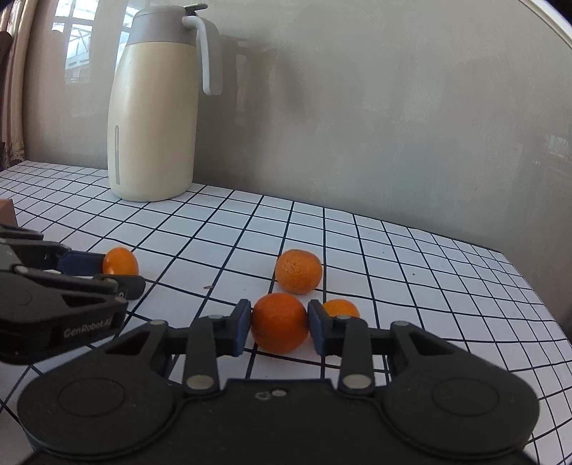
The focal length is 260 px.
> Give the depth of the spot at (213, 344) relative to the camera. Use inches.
3.0
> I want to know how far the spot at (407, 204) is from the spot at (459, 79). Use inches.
9.6
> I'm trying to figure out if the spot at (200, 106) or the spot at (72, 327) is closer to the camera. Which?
spot at (72, 327)
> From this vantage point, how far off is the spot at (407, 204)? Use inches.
16.3
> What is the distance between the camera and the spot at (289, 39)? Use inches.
12.7
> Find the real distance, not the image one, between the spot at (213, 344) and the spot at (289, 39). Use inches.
16.7
